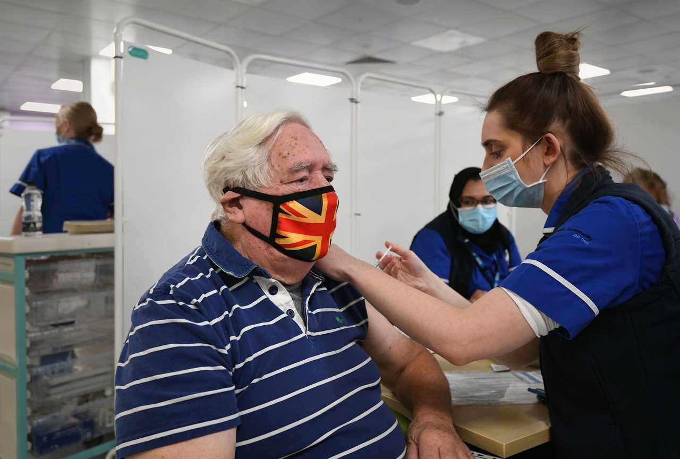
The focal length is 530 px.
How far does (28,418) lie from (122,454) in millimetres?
1979

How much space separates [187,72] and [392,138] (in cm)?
164

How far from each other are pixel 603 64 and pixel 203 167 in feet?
26.8

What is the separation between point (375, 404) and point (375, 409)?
19mm

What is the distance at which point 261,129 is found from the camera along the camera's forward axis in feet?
4.27

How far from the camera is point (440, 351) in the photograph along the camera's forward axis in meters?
1.19

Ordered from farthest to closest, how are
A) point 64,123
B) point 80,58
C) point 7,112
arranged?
point 7,112 → point 80,58 → point 64,123

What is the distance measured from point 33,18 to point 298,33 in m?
2.86

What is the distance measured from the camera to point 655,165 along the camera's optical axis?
9.06 metres

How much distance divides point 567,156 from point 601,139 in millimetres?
102

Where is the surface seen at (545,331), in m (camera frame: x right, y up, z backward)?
(0.44, -0.22, -1.15)

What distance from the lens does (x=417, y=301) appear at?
122 cm

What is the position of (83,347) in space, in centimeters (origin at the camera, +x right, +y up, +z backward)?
(-140, -64, -290)

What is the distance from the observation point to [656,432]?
1.13 metres

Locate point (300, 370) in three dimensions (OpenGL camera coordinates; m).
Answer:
(-0.09, -0.31, -1.16)

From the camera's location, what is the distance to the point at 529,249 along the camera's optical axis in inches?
215

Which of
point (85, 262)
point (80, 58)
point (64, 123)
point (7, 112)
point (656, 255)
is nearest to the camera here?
point (656, 255)

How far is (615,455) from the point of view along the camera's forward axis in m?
1.16

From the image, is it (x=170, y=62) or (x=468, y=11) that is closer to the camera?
(x=170, y=62)

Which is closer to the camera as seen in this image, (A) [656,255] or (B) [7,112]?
(A) [656,255]

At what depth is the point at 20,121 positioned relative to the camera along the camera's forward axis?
504 inches

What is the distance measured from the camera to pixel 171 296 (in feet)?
3.54

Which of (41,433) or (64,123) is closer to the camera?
(41,433)
